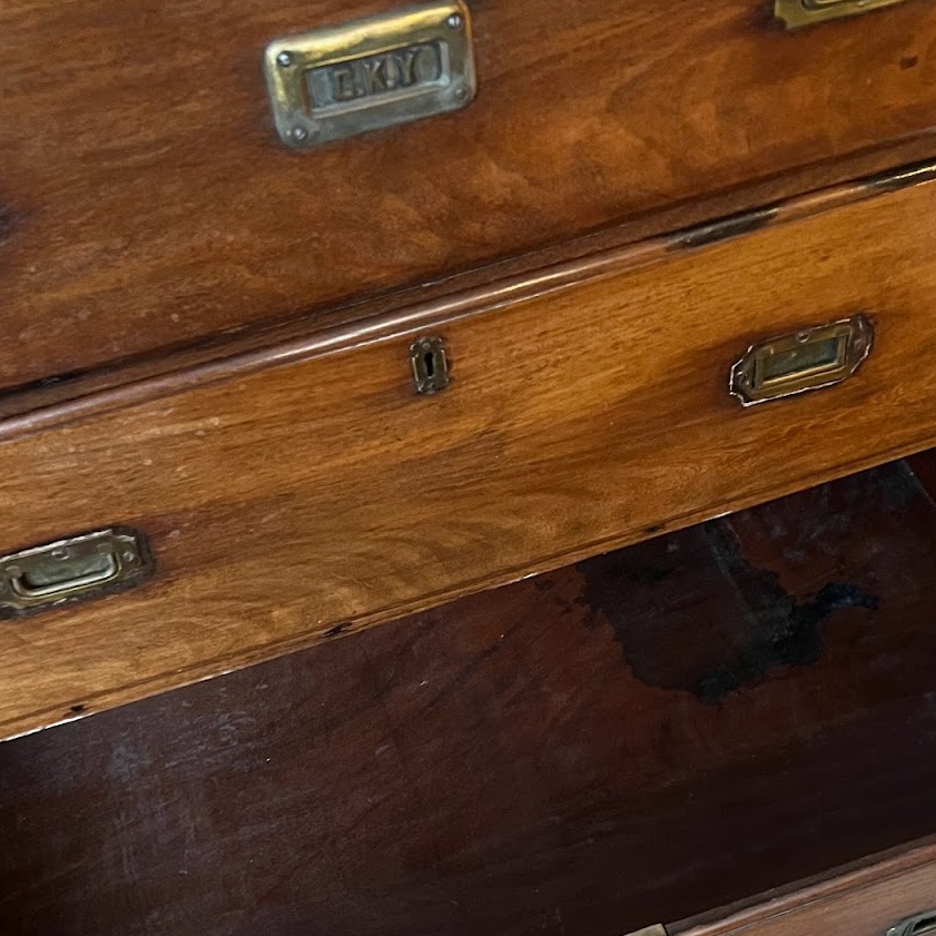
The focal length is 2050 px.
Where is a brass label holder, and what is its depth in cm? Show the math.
Position in the image: (370, 75)
Endpoints: (271, 100), (470, 46)
Size in pixels = √((470 - 271)² + (100 - 46)²) = 206 px
Actual size ≈ 10.0 cm
Depth = focal length × actual size / size in pixels = 2050 × 10.0 / 206 = 99.5 cm
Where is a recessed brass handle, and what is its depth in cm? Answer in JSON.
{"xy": [65, 572], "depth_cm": 114.4}
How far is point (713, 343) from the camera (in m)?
1.188
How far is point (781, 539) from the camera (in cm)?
161.1
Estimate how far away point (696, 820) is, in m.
1.448
